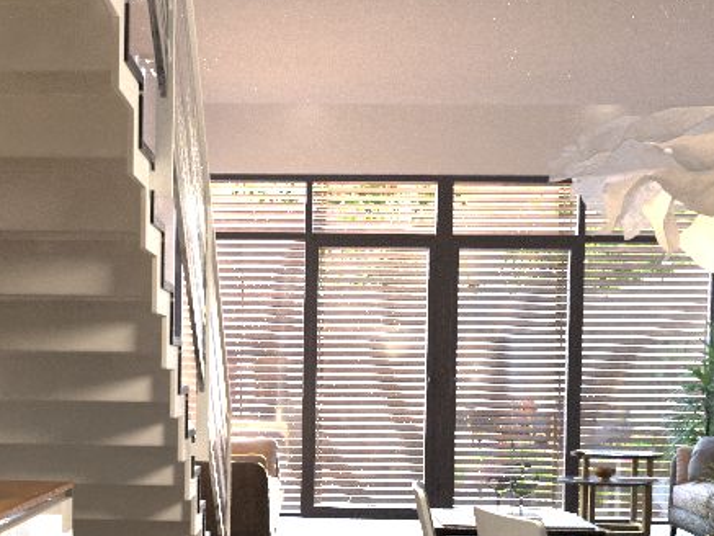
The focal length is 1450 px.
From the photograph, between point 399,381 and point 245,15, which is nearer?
point 245,15

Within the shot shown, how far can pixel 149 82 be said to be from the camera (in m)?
11.7

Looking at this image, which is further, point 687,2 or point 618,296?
point 618,296

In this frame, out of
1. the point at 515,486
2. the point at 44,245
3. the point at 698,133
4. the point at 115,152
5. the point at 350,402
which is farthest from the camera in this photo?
the point at 350,402

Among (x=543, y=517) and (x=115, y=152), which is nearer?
(x=115, y=152)

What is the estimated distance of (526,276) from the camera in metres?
12.5

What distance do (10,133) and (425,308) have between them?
8709mm

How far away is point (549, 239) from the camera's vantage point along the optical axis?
40.8 ft

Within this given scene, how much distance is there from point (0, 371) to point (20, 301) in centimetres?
40

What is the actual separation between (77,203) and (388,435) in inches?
331

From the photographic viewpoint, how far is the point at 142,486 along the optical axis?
5856 millimetres

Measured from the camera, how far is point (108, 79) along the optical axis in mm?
3706

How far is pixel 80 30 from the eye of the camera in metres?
3.61

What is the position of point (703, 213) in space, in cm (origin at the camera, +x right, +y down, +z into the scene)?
(81, -12, 354)

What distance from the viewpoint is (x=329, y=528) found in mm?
11367

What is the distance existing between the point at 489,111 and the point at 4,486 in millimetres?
8602

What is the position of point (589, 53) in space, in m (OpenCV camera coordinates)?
(1.55, -1.43, 10.17)

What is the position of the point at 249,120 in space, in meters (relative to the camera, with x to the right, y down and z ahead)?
(-0.91, -1.23, 12.33)

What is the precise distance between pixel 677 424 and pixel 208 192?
6.79 metres

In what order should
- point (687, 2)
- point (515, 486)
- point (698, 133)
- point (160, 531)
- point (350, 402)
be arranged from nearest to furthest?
1. point (698, 133)
2. point (160, 531)
3. point (687, 2)
4. point (515, 486)
5. point (350, 402)

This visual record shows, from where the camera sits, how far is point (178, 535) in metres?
6.14

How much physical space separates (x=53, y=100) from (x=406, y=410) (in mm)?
8723

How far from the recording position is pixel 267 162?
12.3 metres
